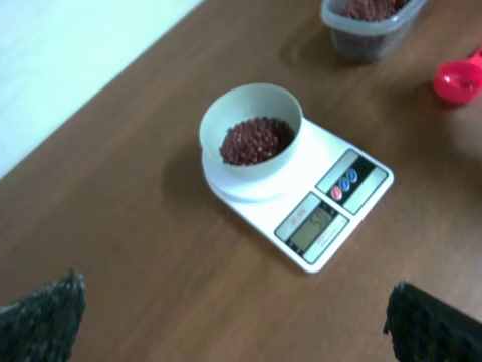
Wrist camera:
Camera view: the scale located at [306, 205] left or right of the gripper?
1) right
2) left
1)
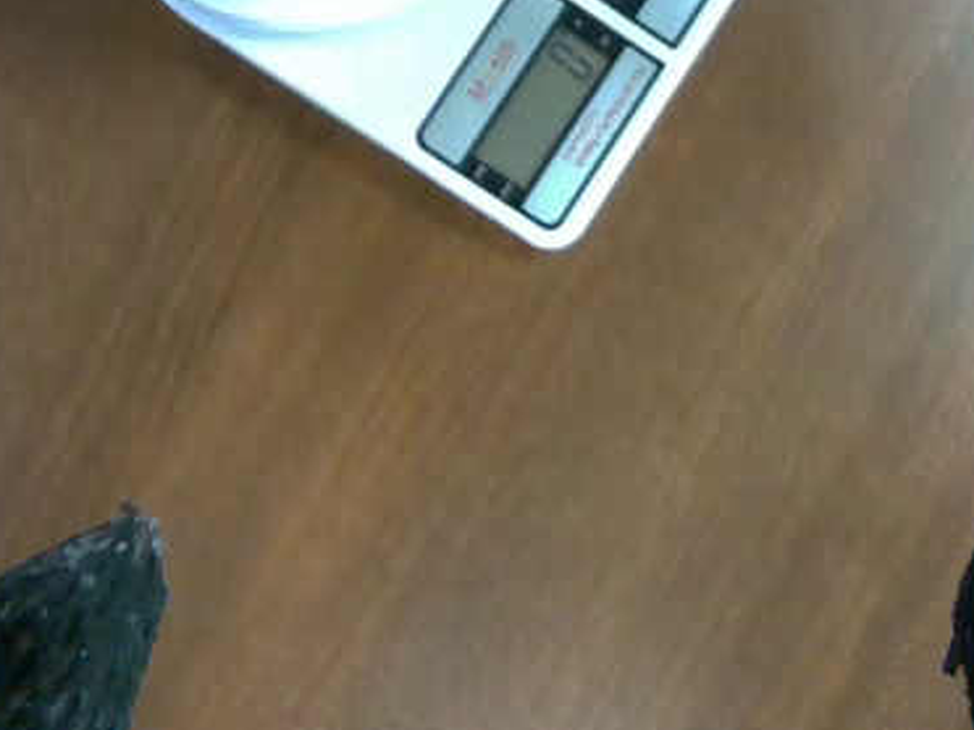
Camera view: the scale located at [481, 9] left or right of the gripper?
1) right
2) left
2)
